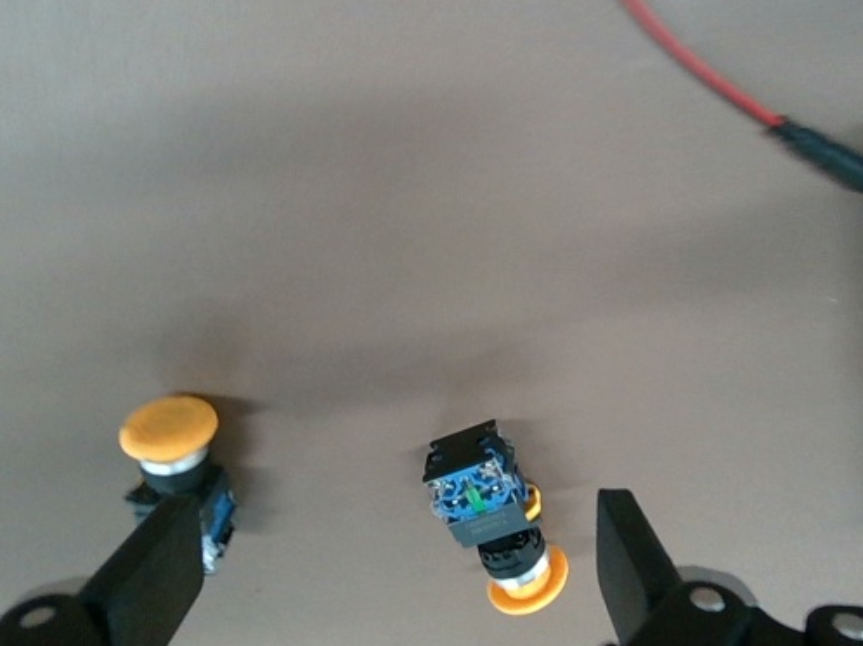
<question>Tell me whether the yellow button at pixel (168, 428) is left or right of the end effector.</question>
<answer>Left.</answer>
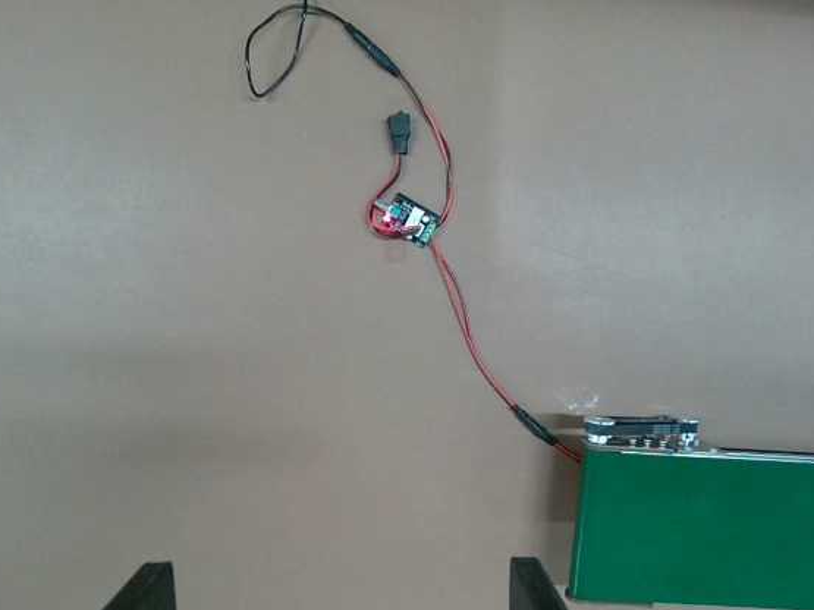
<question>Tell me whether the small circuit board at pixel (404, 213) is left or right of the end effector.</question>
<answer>Right.</answer>
